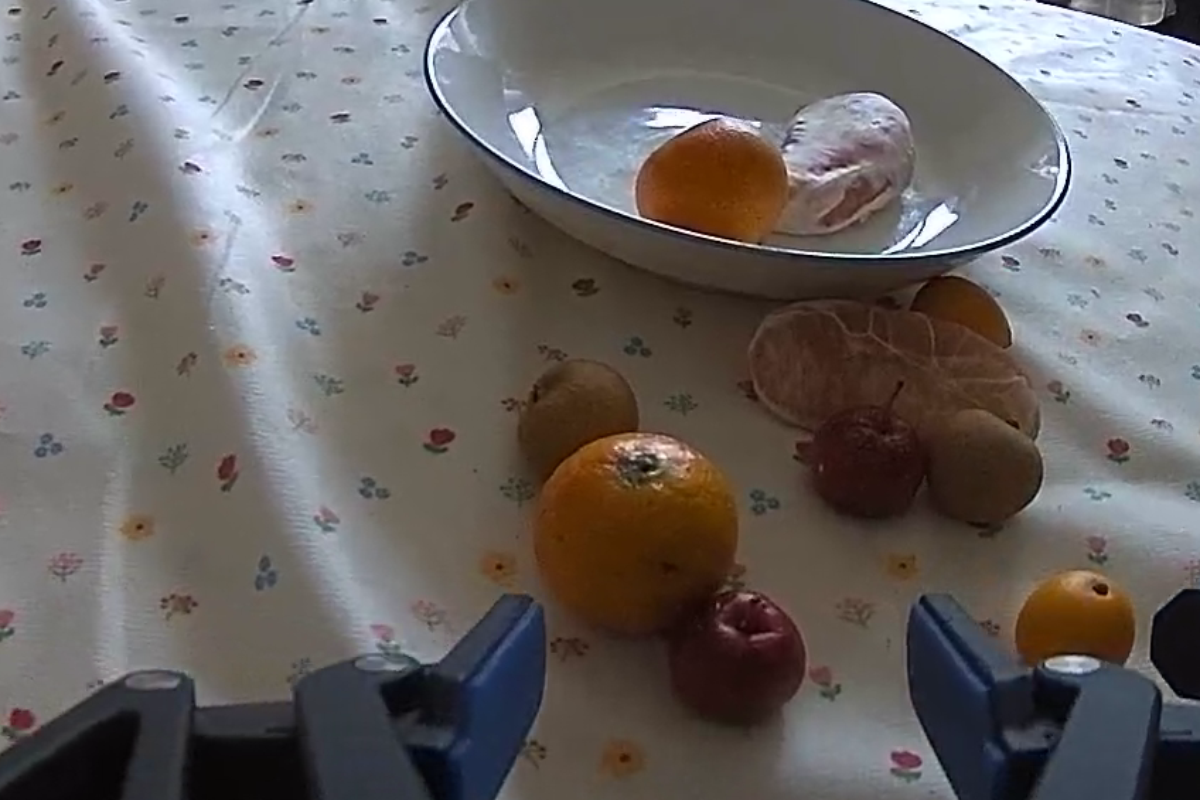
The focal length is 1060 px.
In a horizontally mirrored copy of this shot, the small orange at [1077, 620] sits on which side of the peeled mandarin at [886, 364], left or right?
left
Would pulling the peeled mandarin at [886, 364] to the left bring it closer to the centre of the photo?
yes
